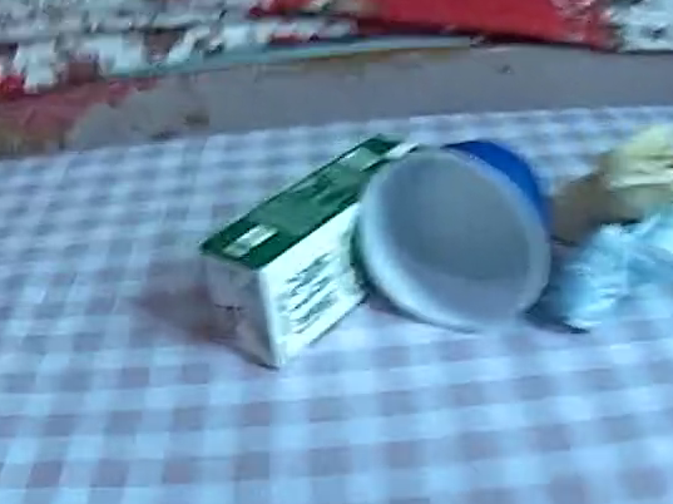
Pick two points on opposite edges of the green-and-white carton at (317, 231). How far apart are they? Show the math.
Actual size: about 6.3 cm
Endpoints: (289, 185), (360, 302)
Size in pixels = sqrt((360 - 289)^2 + (302 - 185)^2) = 137 px
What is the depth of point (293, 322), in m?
0.327
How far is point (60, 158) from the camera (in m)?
0.525
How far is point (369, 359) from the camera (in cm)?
33.2
